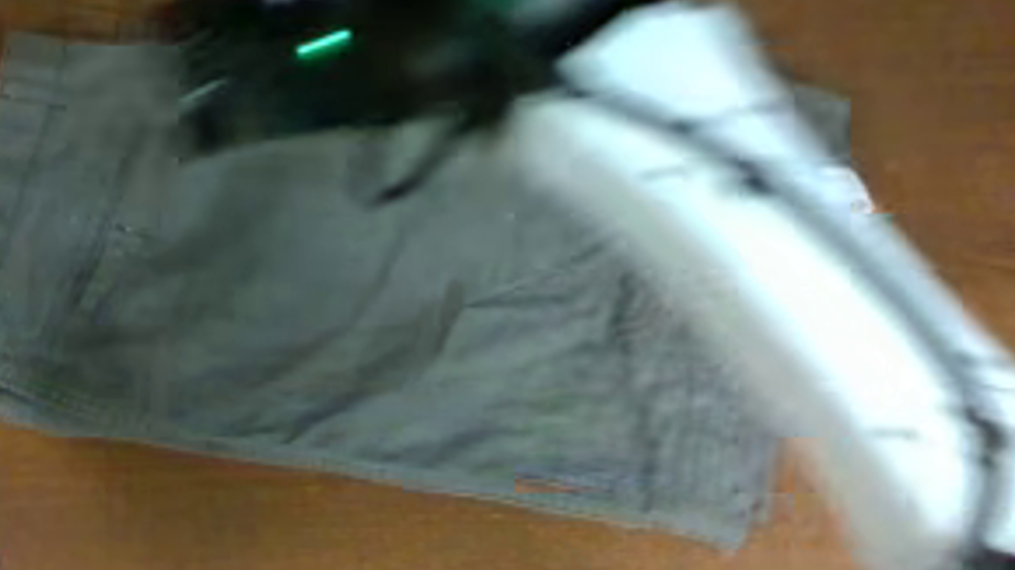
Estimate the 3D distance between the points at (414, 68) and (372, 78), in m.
0.10
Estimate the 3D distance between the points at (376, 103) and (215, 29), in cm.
8.2
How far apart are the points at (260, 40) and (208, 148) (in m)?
0.05
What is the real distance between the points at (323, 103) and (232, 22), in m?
0.05
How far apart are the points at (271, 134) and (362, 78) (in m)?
0.06
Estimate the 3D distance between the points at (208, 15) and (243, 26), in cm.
2.3
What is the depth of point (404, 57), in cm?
49.3
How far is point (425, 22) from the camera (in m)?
0.48
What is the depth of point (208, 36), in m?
0.66
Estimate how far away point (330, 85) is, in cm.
62.4
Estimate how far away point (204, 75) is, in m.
0.66
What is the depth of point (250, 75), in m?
0.64
